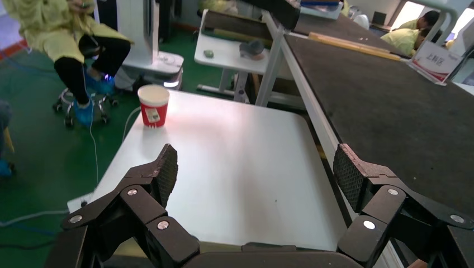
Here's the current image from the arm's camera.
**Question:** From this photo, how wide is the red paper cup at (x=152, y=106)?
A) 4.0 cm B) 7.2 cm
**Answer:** B)

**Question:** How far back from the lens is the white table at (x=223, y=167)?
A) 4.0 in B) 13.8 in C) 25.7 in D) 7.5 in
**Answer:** C)

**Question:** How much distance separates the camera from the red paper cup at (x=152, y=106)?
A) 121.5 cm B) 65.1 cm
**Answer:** B)

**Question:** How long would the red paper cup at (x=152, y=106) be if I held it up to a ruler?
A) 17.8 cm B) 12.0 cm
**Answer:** B)

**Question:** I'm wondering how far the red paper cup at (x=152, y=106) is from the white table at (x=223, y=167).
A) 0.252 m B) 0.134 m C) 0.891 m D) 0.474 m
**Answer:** A)

